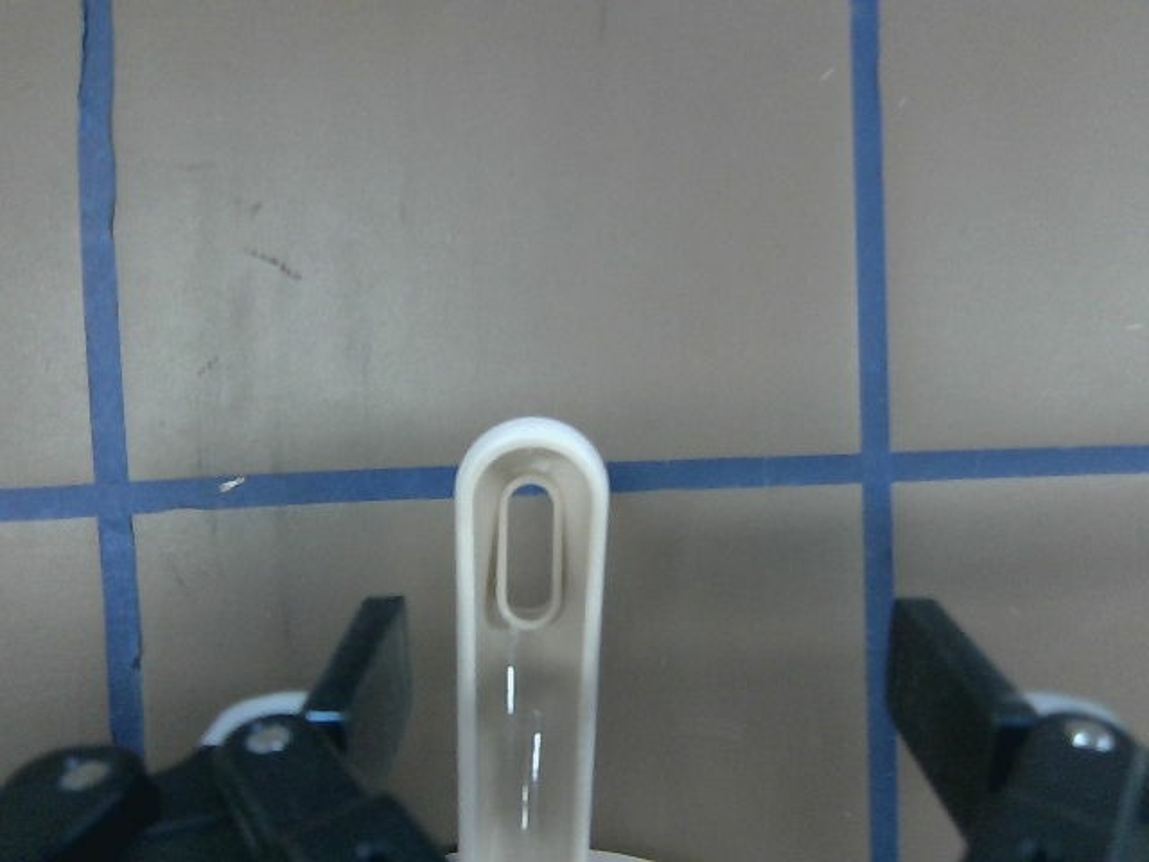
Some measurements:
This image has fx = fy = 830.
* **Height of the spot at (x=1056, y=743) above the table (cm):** 16.0
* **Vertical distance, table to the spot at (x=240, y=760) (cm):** 15.9
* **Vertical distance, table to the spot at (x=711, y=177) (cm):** 0.0
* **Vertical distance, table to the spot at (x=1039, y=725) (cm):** 15.6
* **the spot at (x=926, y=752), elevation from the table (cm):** 13.1
